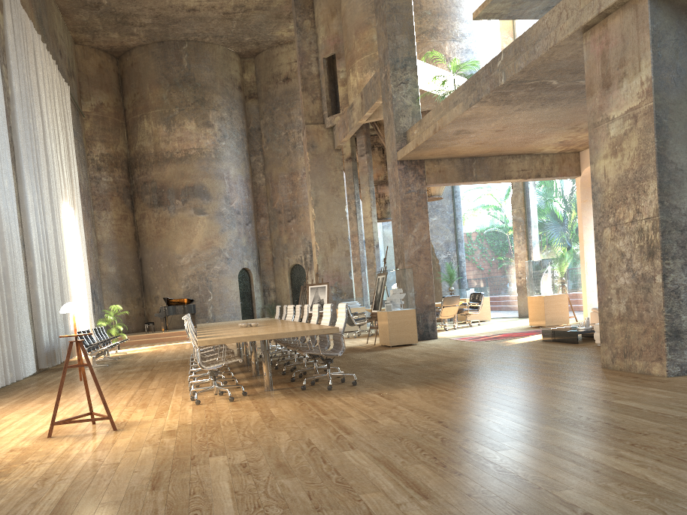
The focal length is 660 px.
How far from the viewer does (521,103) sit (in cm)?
1078

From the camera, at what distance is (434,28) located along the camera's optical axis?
17730mm

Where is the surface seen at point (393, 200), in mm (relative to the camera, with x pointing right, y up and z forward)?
(1089, 1233, 14768)

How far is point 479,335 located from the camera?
14043 mm

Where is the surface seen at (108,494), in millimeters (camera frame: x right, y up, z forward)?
(-1475, -1479, 3960)

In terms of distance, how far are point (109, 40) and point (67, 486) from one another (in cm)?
2520

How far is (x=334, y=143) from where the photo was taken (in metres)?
21.3

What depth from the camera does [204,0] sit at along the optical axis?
939 inches

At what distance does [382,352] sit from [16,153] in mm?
9116

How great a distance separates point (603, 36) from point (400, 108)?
708 cm

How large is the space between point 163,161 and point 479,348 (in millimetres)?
18805

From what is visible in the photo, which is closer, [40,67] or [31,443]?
[31,443]

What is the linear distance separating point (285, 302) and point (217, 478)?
24255mm

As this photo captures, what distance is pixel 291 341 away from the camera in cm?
1075

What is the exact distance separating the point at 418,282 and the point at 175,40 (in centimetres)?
1749

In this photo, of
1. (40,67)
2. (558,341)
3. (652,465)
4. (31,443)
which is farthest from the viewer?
(40,67)

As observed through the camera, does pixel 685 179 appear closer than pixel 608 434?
No

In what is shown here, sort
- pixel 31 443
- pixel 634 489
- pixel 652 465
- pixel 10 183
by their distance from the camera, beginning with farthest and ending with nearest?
pixel 10 183, pixel 31 443, pixel 652 465, pixel 634 489

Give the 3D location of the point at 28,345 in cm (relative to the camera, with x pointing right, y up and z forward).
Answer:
(-637, -178, 1313)

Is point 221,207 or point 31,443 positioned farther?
point 221,207

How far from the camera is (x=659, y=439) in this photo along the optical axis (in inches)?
167

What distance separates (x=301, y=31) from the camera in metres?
21.5

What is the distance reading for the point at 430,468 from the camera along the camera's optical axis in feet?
13.1
